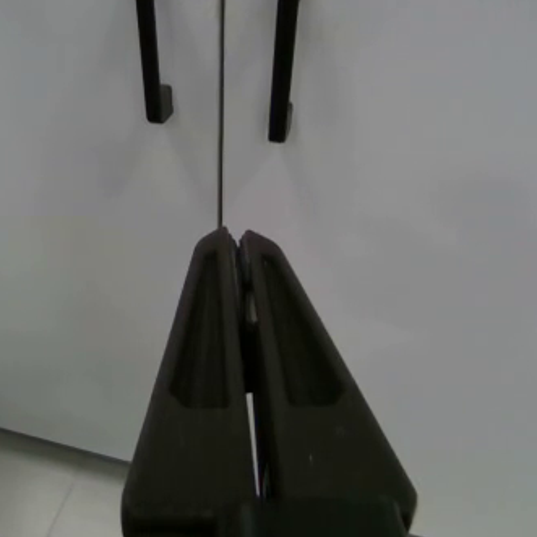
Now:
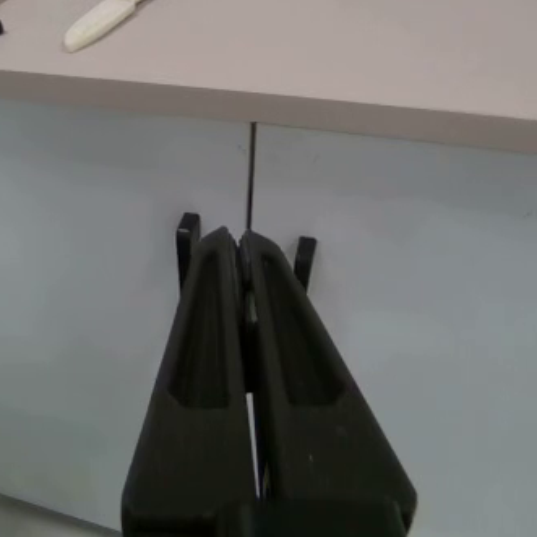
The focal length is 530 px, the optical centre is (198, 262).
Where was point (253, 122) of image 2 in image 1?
out of view
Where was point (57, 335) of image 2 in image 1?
[5, 171]
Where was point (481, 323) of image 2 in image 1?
[514, 65]
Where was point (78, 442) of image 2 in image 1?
[42, 331]
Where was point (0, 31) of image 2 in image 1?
out of view
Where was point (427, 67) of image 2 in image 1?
out of view
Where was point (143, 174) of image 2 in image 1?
out of view
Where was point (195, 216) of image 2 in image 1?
out of view
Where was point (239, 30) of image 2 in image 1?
out of view
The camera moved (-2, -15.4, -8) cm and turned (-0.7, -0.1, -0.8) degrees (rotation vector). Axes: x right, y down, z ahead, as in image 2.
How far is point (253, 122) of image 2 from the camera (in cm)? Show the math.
In image 1: out of view, so can't triangulate
Depth ≈ 32.2 cm
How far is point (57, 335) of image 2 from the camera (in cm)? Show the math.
In image 1: (5, 171)
Lens distortion: small
Without the rotation = (5, 171) rotated by (0.7, 0.1, 0.8) degrees = (7, 162)
Shift in y = 162 - 335 = -173 px
Pixels from centre = 162 - 262 = -100 px
Depth = (focal length · move down - pixels from centre · move ahead) / shift = (530 · (-15.4) - (-100) · (-8)) / (-173) = (-8162 - 800) / (-173) = -8962 / (-173) = 51.8 cm
